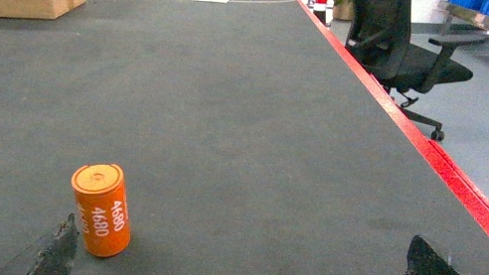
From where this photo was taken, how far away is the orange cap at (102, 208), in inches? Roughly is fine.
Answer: around 14 inches
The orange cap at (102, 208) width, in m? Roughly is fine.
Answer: around 0.04 metres
